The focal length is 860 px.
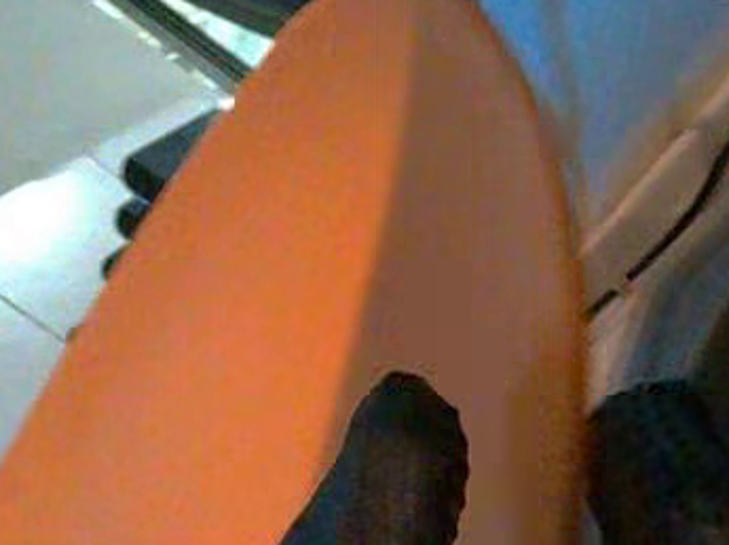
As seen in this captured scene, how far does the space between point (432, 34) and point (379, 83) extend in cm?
2.5

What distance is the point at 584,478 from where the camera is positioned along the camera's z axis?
0.292ft

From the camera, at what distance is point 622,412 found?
87mm

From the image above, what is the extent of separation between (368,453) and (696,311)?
33.0 cm

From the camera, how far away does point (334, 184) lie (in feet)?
0.672

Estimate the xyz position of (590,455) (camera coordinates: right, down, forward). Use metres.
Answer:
(0.025, 0.020, 0.088)

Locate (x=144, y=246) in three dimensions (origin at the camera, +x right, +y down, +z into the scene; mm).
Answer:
(-71, -8, 291)

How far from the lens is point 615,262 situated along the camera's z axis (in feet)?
1.642

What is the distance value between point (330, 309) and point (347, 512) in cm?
12.2

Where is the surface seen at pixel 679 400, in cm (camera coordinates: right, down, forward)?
(3.3, 1.3, 8.5)

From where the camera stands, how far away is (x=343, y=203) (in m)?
0.200

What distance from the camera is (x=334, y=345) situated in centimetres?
18.6

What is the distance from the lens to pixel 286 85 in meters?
0.236

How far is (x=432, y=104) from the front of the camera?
0.167m

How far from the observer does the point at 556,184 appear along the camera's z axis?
0.361 ft

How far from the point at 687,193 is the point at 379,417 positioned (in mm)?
417
